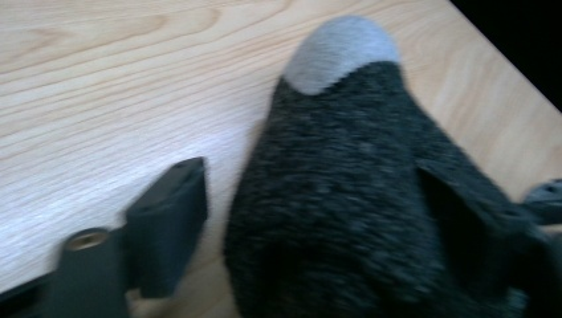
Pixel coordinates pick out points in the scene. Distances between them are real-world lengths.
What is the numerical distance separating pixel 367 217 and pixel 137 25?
0.591ft

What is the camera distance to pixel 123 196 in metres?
0.12

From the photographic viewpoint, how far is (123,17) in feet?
0.57

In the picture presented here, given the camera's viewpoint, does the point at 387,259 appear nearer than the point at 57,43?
Yes

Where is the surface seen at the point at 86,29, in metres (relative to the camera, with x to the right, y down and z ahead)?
(-0.101, -0.067, 0.148)

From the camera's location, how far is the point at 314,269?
0.08 m

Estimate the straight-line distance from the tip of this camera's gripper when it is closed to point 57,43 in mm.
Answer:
130

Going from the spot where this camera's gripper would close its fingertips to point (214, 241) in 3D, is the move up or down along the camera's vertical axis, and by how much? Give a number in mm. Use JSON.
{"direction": "down", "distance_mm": 31}

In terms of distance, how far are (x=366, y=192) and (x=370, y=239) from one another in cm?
2.2

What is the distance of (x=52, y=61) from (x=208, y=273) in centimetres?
11.8

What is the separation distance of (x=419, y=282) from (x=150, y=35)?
197 millimetres

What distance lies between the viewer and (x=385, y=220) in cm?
7.1

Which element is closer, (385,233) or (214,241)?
(385,233)

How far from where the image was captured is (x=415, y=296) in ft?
0.20

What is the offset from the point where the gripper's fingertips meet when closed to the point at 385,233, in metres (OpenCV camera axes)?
(0.014, 0.010, -0.047)

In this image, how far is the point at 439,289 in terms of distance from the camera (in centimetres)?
6.2

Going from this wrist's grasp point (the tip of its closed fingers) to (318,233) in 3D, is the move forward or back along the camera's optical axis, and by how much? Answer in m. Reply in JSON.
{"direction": "back", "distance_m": 0.031}

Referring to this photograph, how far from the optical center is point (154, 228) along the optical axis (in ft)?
0.22

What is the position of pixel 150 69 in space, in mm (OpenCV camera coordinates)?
(-77, -53, 169)

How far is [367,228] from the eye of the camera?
7.4 cm

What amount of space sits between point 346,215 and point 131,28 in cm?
17.1

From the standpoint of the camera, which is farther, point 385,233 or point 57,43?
point 57,43

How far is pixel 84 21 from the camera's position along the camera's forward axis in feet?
0.49

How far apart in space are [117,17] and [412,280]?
0.650 ft

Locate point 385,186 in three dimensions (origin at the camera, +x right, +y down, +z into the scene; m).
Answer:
(0.029, 0.008, 0.081)
